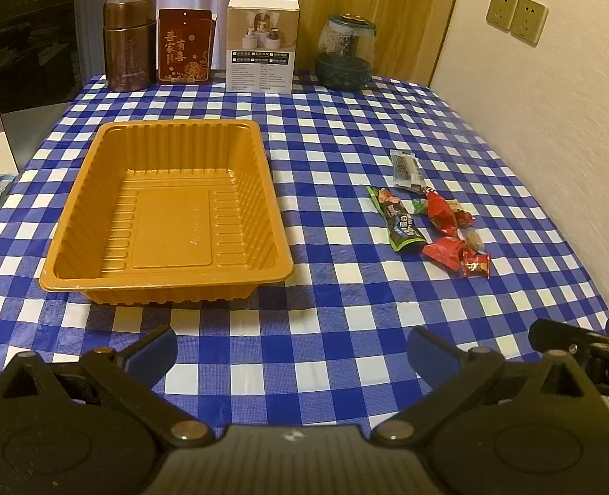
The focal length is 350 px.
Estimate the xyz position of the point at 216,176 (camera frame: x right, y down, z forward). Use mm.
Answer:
(-118, -95, 454)

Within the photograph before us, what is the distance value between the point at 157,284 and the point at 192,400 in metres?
0.098

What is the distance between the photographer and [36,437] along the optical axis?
45mm

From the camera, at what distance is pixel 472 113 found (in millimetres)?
705

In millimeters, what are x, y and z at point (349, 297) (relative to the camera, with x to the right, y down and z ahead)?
(46, 50, 350)

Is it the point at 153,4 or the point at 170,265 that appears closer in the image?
the point at 170,265

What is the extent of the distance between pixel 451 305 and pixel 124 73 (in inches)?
27.60

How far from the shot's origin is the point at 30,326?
25.6 centimetres

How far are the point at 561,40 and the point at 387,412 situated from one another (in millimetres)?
651

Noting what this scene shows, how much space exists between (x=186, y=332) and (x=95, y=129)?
421 mm

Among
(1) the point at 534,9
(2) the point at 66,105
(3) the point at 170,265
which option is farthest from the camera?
(2) the point at 66,105

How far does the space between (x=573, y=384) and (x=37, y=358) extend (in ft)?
0.470

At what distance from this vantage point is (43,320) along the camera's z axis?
26.5 cm

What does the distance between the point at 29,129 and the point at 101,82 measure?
0.370m

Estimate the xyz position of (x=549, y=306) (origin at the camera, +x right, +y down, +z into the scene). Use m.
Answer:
(0.324, 0.078, 0.376)

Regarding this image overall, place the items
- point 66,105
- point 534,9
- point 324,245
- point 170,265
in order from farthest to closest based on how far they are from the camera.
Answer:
point 66,105 → point 534,9 → point 324,245 → point 170,265

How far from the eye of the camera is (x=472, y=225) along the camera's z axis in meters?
0.460

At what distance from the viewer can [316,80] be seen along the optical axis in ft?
2.428

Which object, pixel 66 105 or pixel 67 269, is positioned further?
pixel 66 105

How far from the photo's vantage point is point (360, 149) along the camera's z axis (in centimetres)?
55.4

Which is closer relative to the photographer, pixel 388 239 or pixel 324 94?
pixel 388 239

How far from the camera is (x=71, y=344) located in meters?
0.258

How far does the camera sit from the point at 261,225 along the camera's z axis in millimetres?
338
